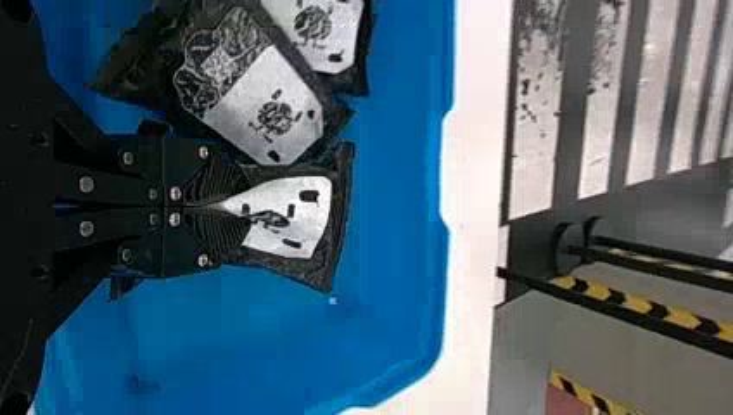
Q1. Which one is more distant from the lens: the point at (628,90) or the point at (439,350)?
A1. That would be the point at (628,90).

Q2. Which one is more distant from the lens: the point at (76,222) or the point at (640,332)?
A2. That would be the point at (640,332).

Q3. Which one is more distant from the lens: the point at (165,52) or the point at (109,313)?
A3. That would be the point at (109,313).

Q4. Depth to the point at (597,120), please. Use m. Round it.
A4. It's 2.23 meters away.

Q5. Taking depth into account, what's the distance between the point at (109,313) and the point at (165,52) (m)? Round it.
A5. Looks like 0.14 meters.

Q6. What is the Euclidean distance between the point at (439,350) and the point at (597,120) (m)? Round it.
A6. ~2.43 meters

